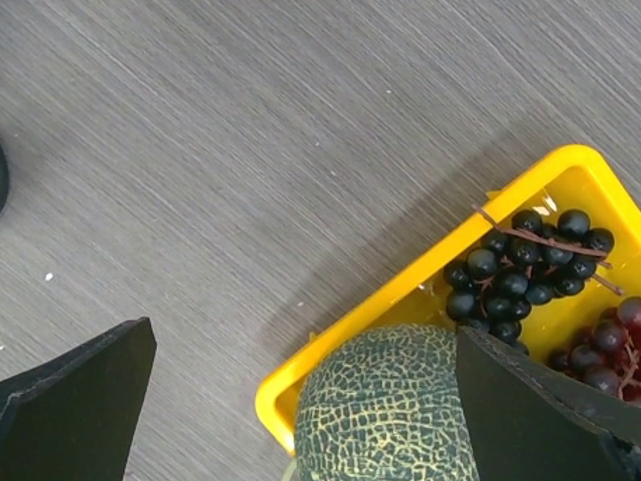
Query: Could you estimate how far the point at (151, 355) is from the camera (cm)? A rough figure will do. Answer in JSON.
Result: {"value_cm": 15}
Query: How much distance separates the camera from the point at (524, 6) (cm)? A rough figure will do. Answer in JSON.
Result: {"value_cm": 37}
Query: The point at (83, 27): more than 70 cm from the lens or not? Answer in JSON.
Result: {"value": false}
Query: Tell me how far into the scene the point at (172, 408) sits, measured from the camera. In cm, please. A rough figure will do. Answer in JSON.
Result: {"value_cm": 38}
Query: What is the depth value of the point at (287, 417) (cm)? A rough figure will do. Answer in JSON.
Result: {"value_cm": 32}
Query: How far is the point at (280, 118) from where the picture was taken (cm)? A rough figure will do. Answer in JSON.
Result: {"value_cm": 37}
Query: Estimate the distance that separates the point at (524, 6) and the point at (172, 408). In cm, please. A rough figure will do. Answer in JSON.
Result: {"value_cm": 36}
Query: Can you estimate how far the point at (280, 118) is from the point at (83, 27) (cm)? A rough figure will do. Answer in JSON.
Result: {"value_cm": 14}
